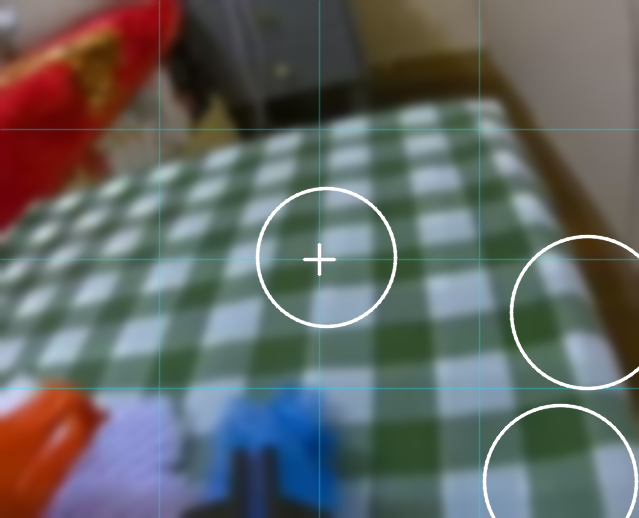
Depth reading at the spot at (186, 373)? 0.260 m
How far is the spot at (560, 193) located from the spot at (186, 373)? 0.786 m
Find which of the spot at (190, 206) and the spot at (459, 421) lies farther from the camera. the spot at (190, 206)
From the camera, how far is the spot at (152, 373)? 0.267 m
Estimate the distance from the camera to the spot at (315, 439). 0.194 m
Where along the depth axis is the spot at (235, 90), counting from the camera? 1.090 m
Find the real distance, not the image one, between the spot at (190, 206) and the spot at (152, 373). 0.182 m
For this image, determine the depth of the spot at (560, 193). 0.852 m
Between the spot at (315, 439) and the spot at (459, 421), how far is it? 0.058 m
